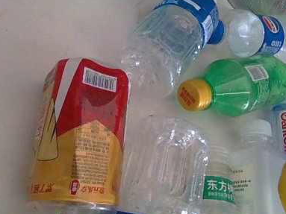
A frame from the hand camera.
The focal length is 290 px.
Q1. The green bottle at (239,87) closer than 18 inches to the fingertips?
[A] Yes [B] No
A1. A

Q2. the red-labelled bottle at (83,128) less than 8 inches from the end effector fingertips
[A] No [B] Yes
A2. B

